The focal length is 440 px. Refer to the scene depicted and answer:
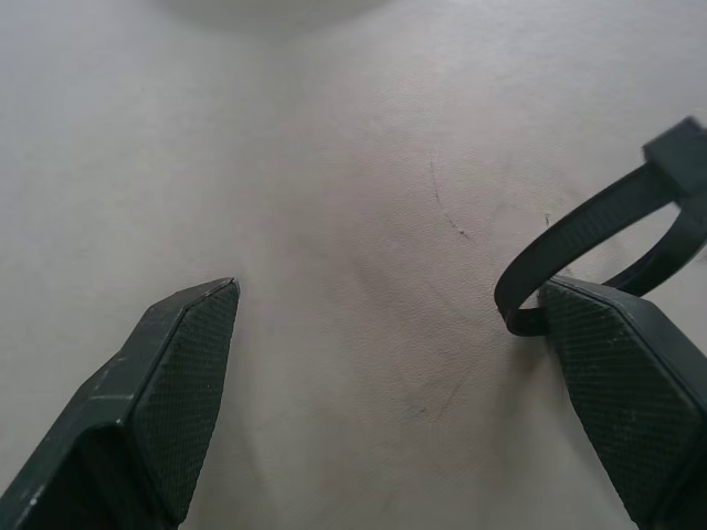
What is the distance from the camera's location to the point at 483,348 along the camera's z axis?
9.9 centimetres

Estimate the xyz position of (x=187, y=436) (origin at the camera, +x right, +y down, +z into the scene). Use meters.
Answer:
(-0.027, 0.028, 0.071)

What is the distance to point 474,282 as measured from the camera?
4.12 inches

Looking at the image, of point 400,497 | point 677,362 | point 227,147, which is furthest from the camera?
point 227,147

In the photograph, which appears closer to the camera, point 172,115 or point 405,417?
point 405,417

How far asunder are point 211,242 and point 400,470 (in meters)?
0.07

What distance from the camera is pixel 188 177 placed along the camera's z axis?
0.400 feet

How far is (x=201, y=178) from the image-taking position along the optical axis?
0.399 feet

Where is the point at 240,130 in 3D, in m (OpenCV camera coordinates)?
(-0.034, -0.040, 0.128)

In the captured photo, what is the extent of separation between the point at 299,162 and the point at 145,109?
55 millimetres

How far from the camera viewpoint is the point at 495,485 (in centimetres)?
8.8

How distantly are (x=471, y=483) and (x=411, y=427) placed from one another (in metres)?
0.02

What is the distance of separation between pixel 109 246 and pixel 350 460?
0.08 meters

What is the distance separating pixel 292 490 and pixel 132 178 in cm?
9.4

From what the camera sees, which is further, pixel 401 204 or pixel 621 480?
pixel 401 204

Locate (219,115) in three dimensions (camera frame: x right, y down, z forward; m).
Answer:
(-0.041, -0.046, 0.132)

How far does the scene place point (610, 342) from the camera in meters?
0.07

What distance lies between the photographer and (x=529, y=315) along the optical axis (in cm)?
9.3

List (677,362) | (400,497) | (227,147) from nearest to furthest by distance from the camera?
(677,362) < (400,497) < (227,147)

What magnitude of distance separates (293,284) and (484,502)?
6.3 cm

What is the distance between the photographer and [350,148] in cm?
12.2

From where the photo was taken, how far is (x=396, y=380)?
0.317 ft
